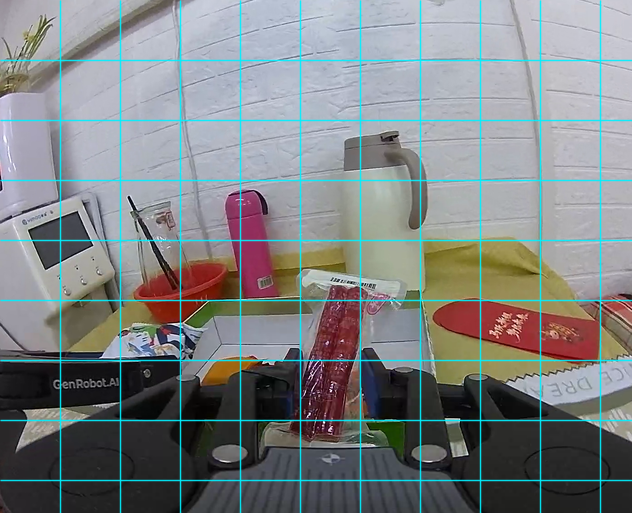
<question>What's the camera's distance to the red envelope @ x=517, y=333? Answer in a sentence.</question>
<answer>The red envelope @ x=517, y=333 sits 14.2 inches from the camera.</answer>
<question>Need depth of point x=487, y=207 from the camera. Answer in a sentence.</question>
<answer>The depth of point x=487, y=207 is 22.5 inches.</answer>
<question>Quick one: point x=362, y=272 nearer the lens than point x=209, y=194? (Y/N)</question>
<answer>Y</answer>
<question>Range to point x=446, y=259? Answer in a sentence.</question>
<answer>In camera coordinates, point x=446, y=259 has a depth of 23.0 inches.</answer>
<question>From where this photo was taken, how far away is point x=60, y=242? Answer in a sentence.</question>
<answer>The distance between the camera and point x=60, y=242 comes out to 23.6 inches.</answer>
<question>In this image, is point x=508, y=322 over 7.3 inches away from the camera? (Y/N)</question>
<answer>Y</answer>
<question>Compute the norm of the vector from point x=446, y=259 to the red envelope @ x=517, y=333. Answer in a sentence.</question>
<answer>As the crow flies, point x=446, y=259 to the red envelope @ x=517, y=333 is 9.6 inches.</answer>
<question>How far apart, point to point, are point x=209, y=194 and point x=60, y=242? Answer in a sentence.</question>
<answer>The real-world distance between point x=209, y=194 and point x=60, y=242 is approximately 14.5 inches.</answer>
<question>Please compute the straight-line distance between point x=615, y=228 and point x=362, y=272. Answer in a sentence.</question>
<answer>Point x=615, y=228 and point x=362, y=272 sit about 22.7 inches from each other.</answer>
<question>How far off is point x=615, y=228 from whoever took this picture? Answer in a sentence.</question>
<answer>Point x=615, y=228 has a depth from the camera of 20.3 inches.</answer>
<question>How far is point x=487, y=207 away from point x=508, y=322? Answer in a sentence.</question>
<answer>The estimated distance from point x=508, y=322 to point x=487, y=207 is 10.4 inches.</answer>
